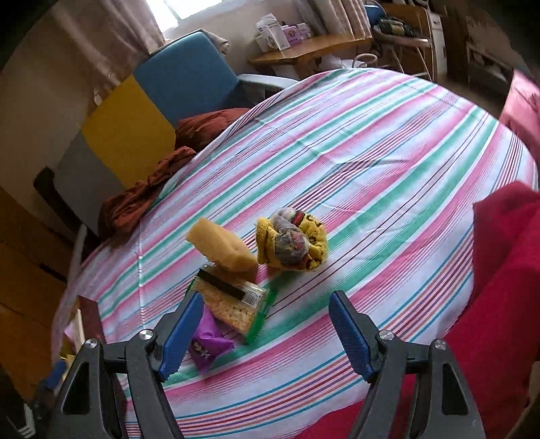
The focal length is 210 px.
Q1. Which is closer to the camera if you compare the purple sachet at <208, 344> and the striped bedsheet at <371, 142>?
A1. The purple sachet

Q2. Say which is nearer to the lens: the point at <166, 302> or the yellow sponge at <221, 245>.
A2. The yellow sponge at <221, 245>

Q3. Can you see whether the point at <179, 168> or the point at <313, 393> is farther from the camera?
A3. The point at <179, 168>

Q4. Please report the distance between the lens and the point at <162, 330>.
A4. ~7.7 cm

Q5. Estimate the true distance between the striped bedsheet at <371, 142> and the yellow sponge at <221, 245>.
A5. ~25.9 cm

